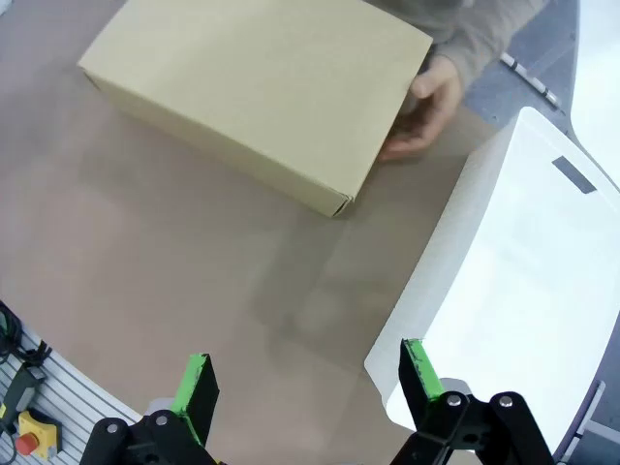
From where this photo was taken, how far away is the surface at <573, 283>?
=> Roughly 41.5 cm
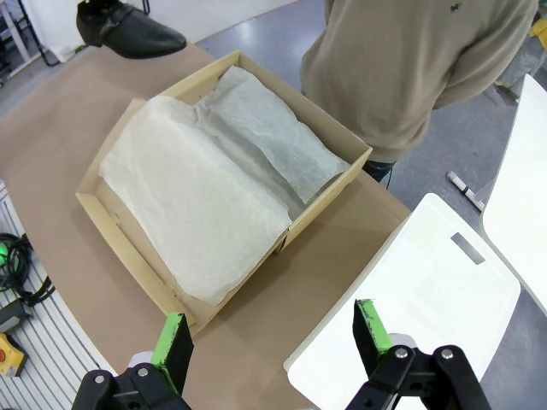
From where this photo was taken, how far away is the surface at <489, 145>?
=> Roughly 195.2 cm
